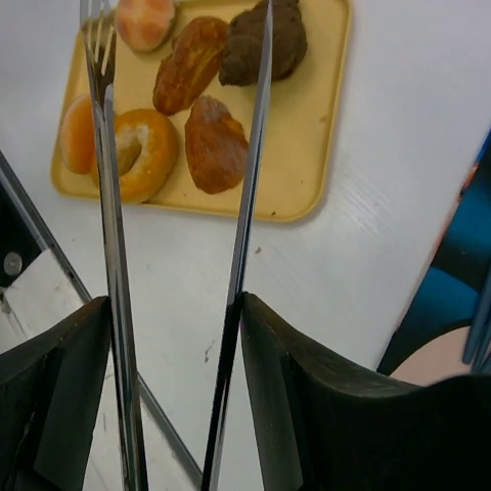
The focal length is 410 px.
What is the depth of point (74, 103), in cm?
40.7
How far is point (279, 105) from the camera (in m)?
0.368
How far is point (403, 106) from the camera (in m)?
0.326
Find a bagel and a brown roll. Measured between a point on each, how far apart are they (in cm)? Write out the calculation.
Bagel: at (142, 153), depth ≈ 38.5 cm
Brown roll: at (190, 63), depth ≈ 38.5 cm
Difference in the image plane ≈ 9.8 cm
Depth difference = 38.5 - 38.5 = 0.0 cm
Distance = √(difference in the image plane² + depth difference²) = √(9.8² + 0.0²) = 9.8 cm
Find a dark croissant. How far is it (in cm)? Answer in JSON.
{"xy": [288, 42], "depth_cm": 32.4}
